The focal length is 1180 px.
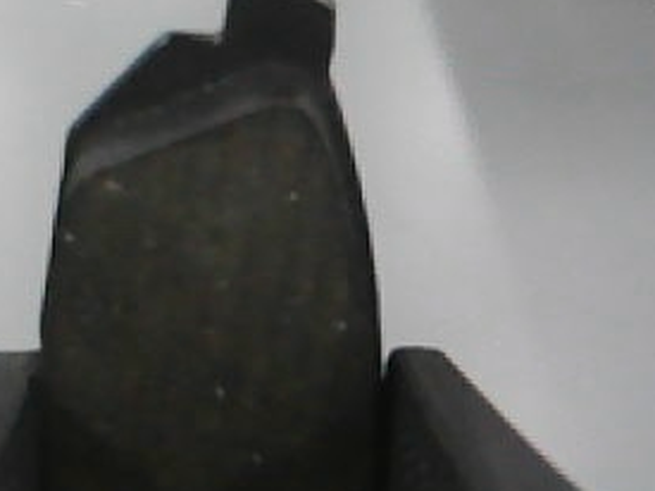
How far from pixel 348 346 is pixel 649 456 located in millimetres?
1552

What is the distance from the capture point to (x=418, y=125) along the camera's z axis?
2.21m

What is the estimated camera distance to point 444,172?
2089 mm

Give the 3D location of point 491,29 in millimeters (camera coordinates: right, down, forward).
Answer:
(356, -469, 2570)

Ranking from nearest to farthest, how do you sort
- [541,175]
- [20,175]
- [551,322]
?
1. [551,322]
2. [20,175]
3. [541,175]

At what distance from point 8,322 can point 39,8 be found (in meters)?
1.00

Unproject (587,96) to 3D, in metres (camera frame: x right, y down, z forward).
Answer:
(0.509, -0.296, 2.369)

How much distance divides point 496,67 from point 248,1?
7.725 ft

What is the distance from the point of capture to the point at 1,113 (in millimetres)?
2060

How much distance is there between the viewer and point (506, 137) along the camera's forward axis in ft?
7.25

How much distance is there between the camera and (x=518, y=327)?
5.810 feet

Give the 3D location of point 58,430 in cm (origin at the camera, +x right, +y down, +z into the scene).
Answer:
(-2.7, 1.8, 11.8)

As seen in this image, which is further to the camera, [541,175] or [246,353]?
[541,175]

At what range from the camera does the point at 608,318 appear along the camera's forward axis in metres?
1.82

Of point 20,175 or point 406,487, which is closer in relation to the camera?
point 406,487

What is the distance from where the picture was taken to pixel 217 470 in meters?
0.12

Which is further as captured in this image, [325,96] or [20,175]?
[20,175]

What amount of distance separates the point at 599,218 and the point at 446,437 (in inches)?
77.60

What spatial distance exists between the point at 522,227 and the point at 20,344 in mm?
854

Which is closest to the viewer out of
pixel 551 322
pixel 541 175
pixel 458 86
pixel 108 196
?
pixel 108 196

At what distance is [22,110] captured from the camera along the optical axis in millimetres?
2076

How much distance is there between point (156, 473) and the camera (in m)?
0.12
